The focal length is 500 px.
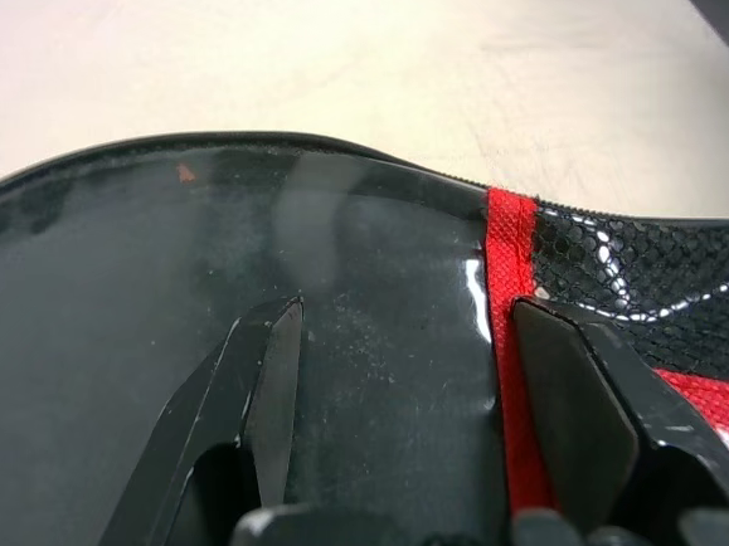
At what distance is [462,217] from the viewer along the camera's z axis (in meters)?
0.120

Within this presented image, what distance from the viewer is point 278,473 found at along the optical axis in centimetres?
7.8

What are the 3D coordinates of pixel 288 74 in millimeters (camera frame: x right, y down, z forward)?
(-28, -74, 183)

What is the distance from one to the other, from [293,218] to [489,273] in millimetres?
51

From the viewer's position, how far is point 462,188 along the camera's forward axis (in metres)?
0.119

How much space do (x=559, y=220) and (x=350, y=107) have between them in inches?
3.53

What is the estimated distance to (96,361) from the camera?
0.367 feet

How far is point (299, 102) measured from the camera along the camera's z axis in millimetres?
173

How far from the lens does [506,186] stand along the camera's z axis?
143 mm

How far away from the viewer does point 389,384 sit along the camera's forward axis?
0.104m

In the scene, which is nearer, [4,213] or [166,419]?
[166,419]

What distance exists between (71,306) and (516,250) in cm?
10.8

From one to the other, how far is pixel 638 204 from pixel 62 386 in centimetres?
15.2

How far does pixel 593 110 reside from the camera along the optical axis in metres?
0.168

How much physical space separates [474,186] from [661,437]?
0.237 feet

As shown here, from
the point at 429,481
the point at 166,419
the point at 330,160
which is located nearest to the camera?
the point at 166,419

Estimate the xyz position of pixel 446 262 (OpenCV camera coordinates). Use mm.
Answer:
(20, -3, 119)

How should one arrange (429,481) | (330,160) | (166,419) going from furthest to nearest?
(330,160)
(429,481)
(166,419)

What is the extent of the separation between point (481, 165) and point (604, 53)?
0.282ft

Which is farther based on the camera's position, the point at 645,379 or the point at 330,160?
the point at 330,160

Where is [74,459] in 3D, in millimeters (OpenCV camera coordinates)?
(-58, 37, 99)

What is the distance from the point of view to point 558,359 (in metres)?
0.084

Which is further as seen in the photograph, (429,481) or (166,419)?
(429,481)
